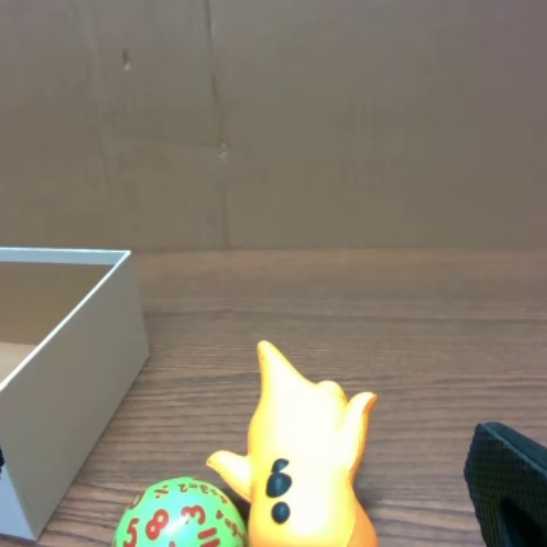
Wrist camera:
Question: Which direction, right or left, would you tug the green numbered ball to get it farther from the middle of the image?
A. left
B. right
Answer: A. left

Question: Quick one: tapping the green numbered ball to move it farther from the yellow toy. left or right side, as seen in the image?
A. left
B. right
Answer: B. right

